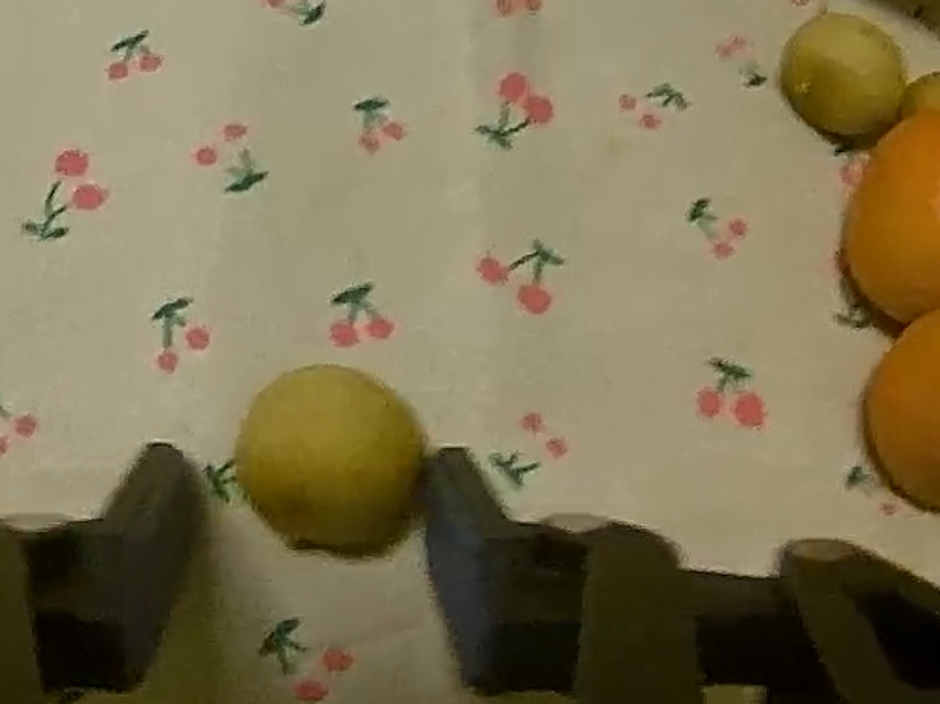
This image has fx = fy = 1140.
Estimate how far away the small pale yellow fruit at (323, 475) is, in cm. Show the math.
Actual size ≈ 2.6 cm
Edge pixels: (307, 544), (349, 369)
Size in the image = √((349 − 307)² + (544 − 369)²) = 180 px
Distance from the camera = focal length × actual size ÷ size in the image = 1140 × 2.6 ÷ 180 = 16.5 cm
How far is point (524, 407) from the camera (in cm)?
18.2
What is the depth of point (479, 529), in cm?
11.7
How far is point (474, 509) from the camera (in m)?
0.124
